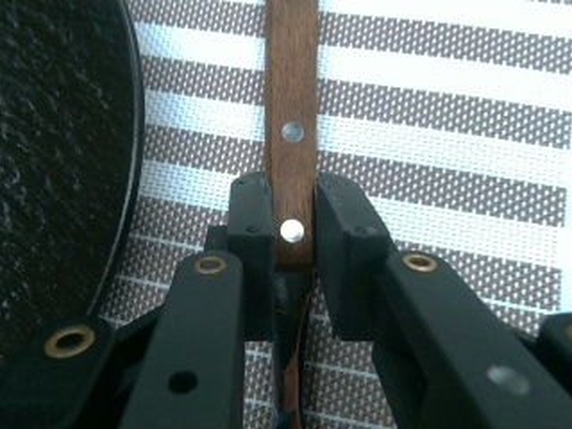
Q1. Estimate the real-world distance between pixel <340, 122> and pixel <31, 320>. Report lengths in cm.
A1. 10.0 cm

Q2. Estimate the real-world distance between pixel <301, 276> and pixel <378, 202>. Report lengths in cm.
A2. 3.4 cm

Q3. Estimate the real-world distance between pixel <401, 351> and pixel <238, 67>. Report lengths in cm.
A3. 9.4 cm

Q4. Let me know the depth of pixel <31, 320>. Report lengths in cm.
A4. 9.4 cm

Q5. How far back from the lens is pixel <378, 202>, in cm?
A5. 11.3 cm

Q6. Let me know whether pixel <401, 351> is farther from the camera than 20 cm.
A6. no

